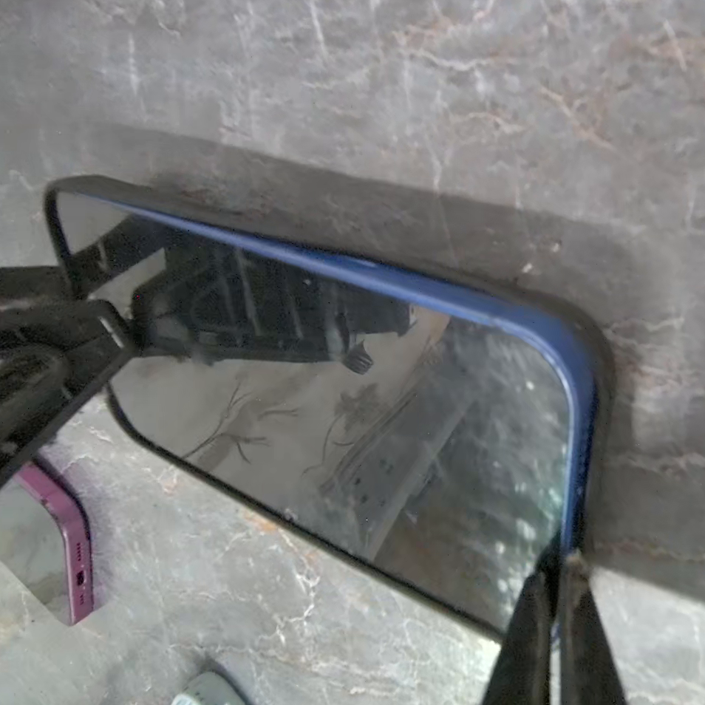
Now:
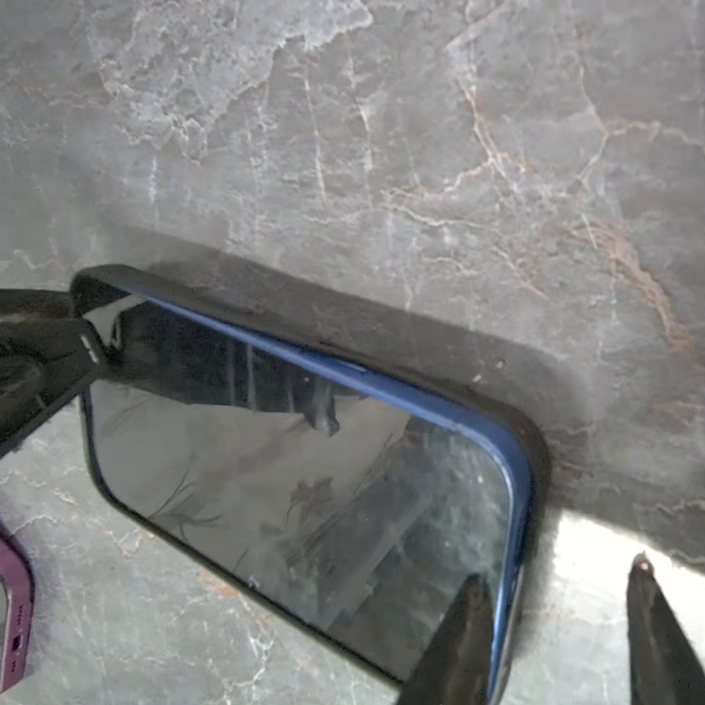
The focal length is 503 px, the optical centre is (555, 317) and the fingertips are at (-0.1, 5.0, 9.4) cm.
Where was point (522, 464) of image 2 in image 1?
[582, 368]
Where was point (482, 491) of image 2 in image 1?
[534, 399]
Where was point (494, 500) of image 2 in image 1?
[550, 410]
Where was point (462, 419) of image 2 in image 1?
[500, 313]
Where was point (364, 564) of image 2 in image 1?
[404, 490]
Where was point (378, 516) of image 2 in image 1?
[412, 437]
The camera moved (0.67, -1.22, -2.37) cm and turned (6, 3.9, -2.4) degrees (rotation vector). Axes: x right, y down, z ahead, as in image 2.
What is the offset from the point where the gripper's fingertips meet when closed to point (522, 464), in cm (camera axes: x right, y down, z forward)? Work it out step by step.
In image 1: (582, 368)
Lens distortion: small, but non-square pixels can throw off triangulation
Depth by eye ≈ 10.0 cm
Right of the camera ≈ -0.7 cm
Down from the camera ≈ 2.7 cm
Offset = (right, down, depth) − fingertips = (-0.7, 2.7, 10.0) − (-0.1, 5.0, 9.4) = (-0.6, -2.3, 0.6) cm
Between the fingers? no
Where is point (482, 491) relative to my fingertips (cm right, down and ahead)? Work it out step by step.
In image 1: (534, 399)
Lens distortion: small, but non-square pixels can throw off triangulation
Depth by eye ≈ 10.2 cm
Right of the camera ≈ -1.5 cm
Down from the camera ≈ 3.3 cm
Offset = (right, down, depth) − fingertips = (-1.5, 3.3, 10.2) − (-0.1, 5.0, 9.4) = (-1.4, -1.7, 0.8) cm
Between the fingers? maybe
